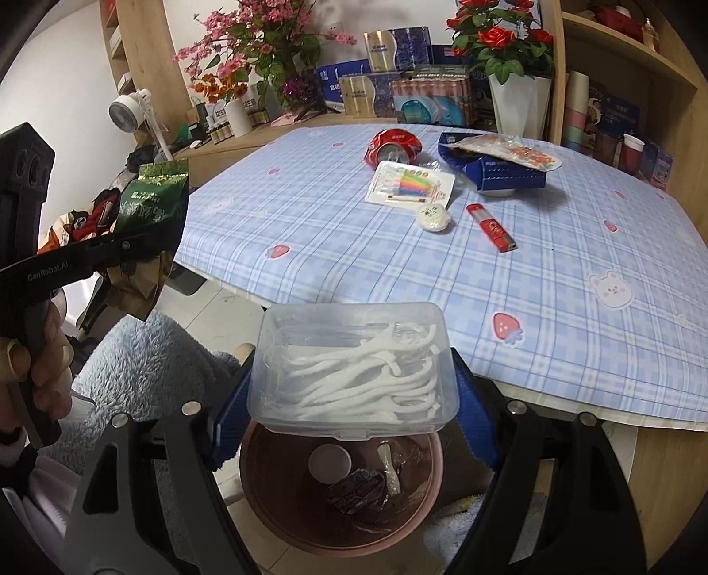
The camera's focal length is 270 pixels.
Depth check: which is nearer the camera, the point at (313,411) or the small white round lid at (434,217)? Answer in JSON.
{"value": "point at (313,411)"}
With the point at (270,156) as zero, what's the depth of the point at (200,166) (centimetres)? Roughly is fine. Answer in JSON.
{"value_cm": 64}
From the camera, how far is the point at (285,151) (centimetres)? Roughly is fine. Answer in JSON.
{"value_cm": 61}
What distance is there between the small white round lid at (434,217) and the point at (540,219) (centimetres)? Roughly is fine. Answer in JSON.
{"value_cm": 15}
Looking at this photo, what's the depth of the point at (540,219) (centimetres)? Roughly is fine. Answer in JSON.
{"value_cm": 28}
